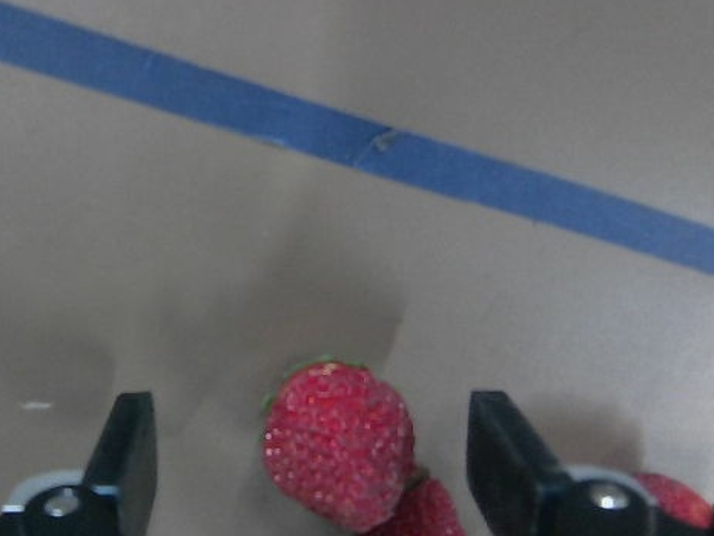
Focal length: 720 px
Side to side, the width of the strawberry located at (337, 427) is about 3.0 cm.
